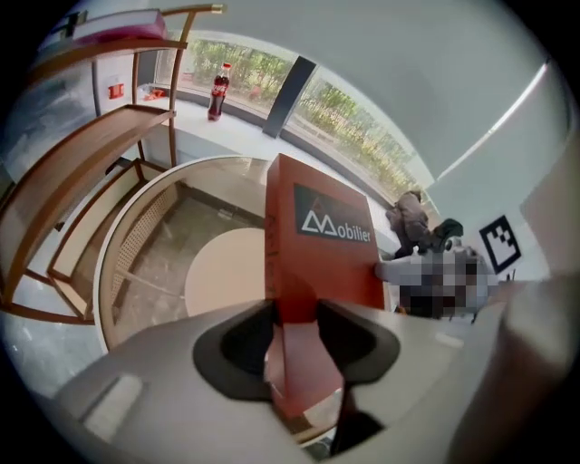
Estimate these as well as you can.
The point at (189, 133) lies at roughly 33.7 centimeters from the camera.
Straight-line distance, the book located at (316, 239) to the point at (415, 184): 114.1 centimeters.
Subtracting the depth of the point at (246, 233) from that of the point at (397, 133) gives 10.1 centimeters.
The book located at (316, 239) is at a depth of 11.8 centimeters.
Comparing how far the point at (227, 140) and the point at (348, 257) are from the camera, the farther is the point at (227, 140).
The camera depth at the point at (415, 184) is 77.1 centimeters.
The depth of the point at (237, 163) is 30.2 centimeters.
